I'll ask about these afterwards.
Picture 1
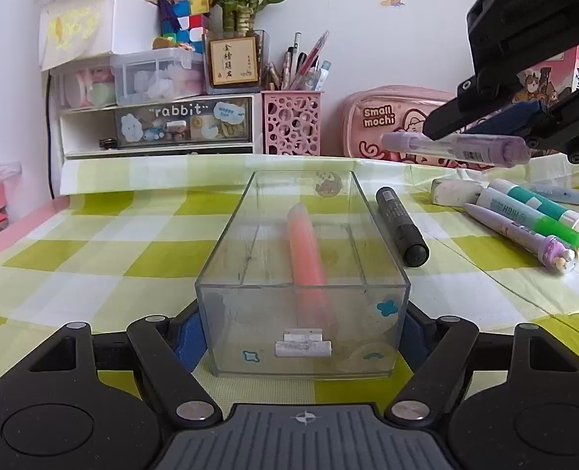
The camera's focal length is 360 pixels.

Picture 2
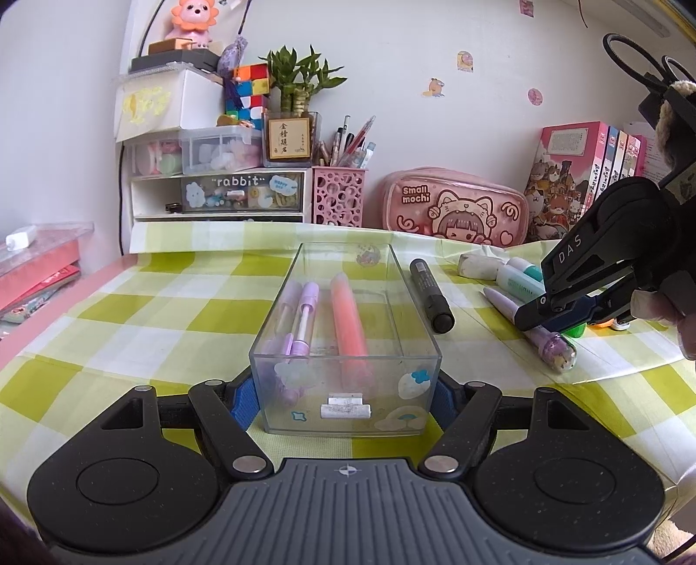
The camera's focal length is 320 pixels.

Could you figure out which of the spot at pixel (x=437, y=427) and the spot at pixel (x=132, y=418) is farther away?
The spot at pixel (x=437, y=427), it's more distant.
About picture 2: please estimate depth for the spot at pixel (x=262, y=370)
It's roughly 113 mm from the lens.
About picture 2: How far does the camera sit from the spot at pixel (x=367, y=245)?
Roughly 362 mm.
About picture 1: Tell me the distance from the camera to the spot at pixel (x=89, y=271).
The camera is 213 mm from the spot at pixel (x=89, y=271).
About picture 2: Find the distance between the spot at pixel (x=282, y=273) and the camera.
It's about 315 mm away.
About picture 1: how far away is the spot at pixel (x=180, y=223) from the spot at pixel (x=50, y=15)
About 263 mm apart.
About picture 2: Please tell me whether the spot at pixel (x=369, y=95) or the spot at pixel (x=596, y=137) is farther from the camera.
It's the spot at pixel (x=369, y=95).
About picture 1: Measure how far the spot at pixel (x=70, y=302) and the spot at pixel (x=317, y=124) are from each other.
My estimate is 344 mm.
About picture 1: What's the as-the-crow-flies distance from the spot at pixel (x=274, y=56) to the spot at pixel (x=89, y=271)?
Roughly 376 mm in a straight line.
